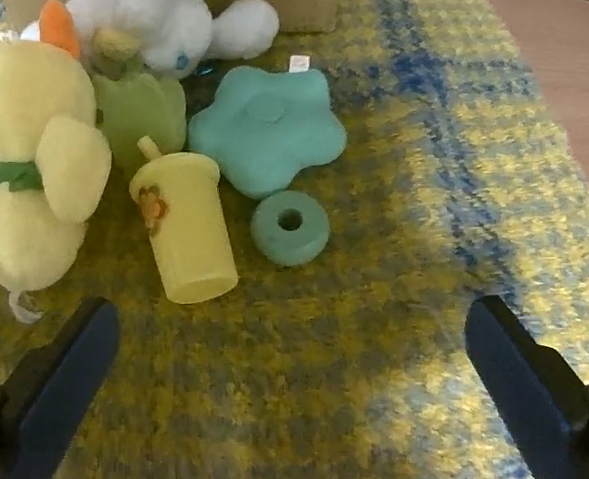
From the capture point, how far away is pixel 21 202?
0.162m

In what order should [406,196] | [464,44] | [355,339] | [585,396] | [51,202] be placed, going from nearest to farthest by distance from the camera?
[585,396] < [51,202] < [355,339] < [406,196] < [464,44]

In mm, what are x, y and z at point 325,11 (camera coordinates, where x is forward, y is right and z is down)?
(262, 21, -145)

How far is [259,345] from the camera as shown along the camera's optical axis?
185 mm

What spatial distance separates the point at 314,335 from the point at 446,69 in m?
0.189

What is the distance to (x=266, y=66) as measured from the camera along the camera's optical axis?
0.265 m

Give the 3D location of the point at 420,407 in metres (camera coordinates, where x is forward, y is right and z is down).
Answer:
(0.171, 0.051, 0.070)

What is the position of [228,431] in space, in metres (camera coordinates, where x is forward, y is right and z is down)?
(0.168, -0.026, 0.078)

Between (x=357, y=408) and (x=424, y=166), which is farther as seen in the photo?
(x=424, y=166)

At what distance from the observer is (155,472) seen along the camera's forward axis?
6.26 inches

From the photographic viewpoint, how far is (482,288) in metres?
0.195

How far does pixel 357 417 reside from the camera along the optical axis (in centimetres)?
17.1

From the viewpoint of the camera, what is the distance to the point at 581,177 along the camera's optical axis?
22.4cm

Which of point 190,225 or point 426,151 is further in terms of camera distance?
point 426,151

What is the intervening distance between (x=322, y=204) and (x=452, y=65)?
140 millimetres

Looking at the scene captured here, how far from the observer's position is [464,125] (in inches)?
9.52

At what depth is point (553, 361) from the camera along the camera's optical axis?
0.259 ft

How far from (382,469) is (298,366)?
5.5 centimetres

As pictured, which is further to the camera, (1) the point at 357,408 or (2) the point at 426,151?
(2) the point at 426,151

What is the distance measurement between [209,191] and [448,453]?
14.8 cm

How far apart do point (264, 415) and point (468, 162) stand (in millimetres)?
164

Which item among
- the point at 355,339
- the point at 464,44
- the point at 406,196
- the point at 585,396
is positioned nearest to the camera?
the point at 585,396

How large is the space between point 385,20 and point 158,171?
0.685 ft
